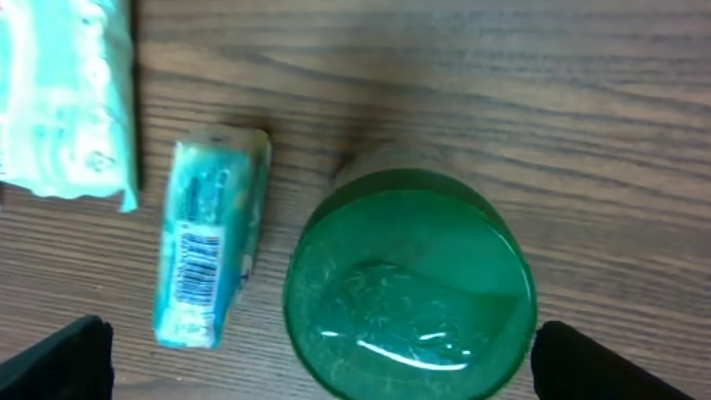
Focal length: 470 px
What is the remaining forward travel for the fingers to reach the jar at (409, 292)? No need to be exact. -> ~0.02 m
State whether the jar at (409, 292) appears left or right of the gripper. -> right
